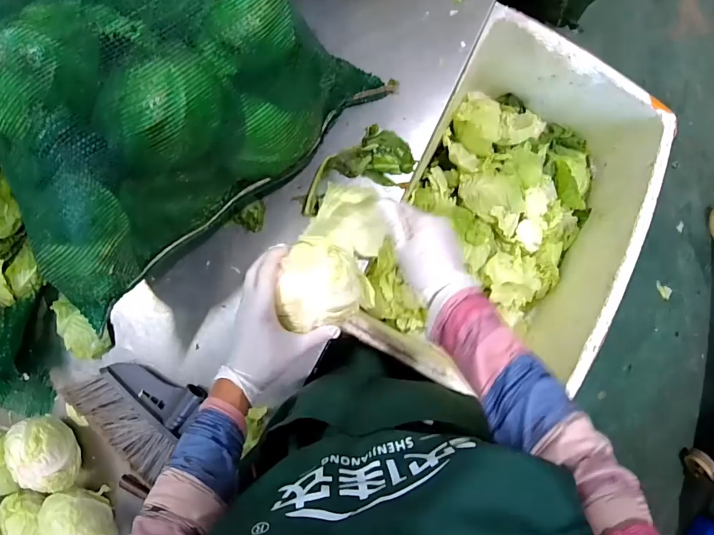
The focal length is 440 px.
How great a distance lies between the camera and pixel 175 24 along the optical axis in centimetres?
34.4

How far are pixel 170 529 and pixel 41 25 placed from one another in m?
0.456

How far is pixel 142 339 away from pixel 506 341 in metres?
0.488

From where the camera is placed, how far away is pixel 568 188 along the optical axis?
869mm

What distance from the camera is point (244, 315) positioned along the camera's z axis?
448 mm

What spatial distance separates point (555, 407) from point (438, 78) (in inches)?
18.32

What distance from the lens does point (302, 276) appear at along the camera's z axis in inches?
18.35

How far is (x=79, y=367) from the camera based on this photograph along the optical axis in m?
0.578

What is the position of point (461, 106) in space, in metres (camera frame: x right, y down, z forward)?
(0.234, -0.350, 0.903)

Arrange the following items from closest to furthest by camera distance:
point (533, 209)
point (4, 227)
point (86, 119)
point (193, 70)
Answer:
point (86, 119) → point (193, 70) → point (4, 227) → point (533, 209)

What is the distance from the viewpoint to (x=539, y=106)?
91.7cm

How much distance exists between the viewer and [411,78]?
0.589 meters

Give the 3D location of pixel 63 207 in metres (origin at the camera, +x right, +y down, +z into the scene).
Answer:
(-0.286, -0.059, 0.359)

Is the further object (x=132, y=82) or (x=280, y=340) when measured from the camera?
(x=280, y=340)

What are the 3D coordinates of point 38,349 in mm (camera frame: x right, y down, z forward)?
(-526, 139, 583)

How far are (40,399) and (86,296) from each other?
0.334 m

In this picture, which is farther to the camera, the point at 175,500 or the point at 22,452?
the point at 22,452

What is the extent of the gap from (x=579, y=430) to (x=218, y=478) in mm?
322

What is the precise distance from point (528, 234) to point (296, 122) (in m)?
0.609

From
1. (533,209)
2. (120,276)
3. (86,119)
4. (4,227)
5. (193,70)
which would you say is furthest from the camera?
(533,209)

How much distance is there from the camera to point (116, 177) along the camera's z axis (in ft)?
1.244

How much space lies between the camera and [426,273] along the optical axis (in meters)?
0.446

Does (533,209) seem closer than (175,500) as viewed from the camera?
No
